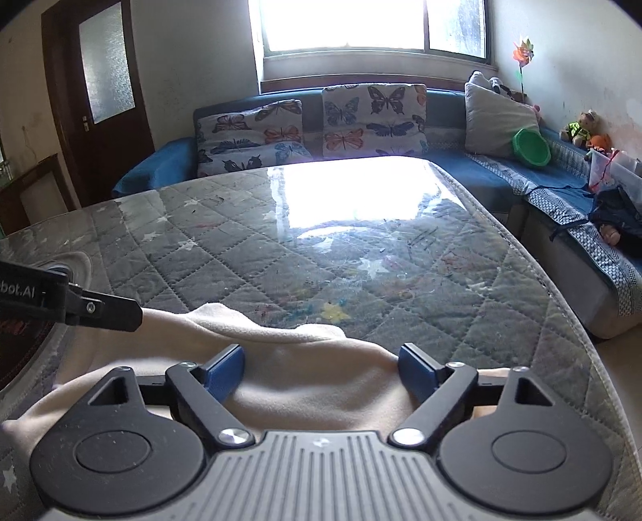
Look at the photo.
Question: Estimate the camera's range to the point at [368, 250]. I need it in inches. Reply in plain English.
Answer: The distance between the lens and the point at [368, 250] is 10 inches.

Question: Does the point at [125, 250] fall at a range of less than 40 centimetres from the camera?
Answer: yes

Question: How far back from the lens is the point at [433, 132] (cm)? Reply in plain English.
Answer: The camera sees the point at [433, 132] at a depth of 158 centimetres.

